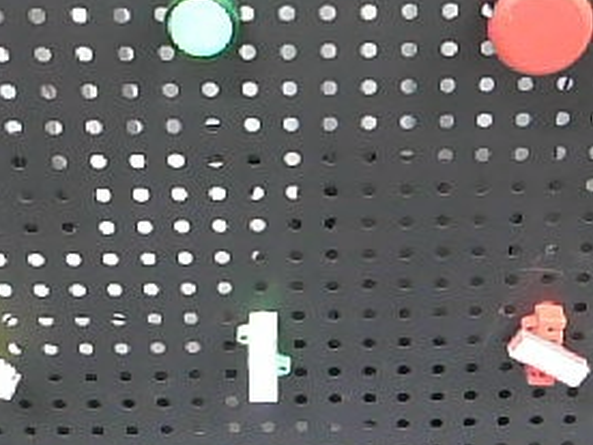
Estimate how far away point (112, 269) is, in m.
0.45
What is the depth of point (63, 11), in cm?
40.3
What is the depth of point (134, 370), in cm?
48.0
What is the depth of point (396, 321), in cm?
47.4
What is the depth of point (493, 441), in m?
0.51
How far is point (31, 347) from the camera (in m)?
0.48
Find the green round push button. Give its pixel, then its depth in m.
(203, 20), 0.393 m
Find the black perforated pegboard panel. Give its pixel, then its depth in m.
(155, 112), 0.423 m
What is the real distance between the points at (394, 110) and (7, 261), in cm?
17.9
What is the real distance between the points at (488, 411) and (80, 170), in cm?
21.8
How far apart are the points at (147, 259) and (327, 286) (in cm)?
7.9
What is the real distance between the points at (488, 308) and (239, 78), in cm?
15.3
